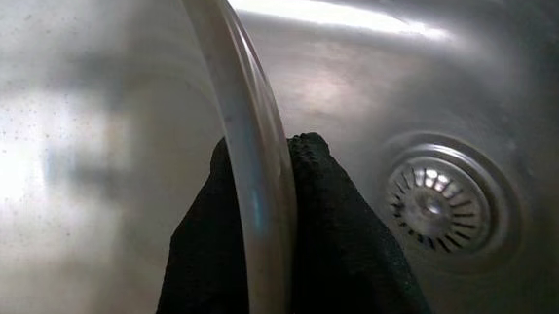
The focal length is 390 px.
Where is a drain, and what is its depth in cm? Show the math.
Position in the image: (438, 205)
Opposite edges: (390, 205), (488, 205)
Span in the image = 488 − 390 = 98 px
Real span ≈ 7.3 cm
Distance = focal length × real span / span in the image = 390 × 7.3 / 98 = 29.1 cm
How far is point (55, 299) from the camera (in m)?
0.141
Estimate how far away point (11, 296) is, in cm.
14.3
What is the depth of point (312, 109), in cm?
30.7
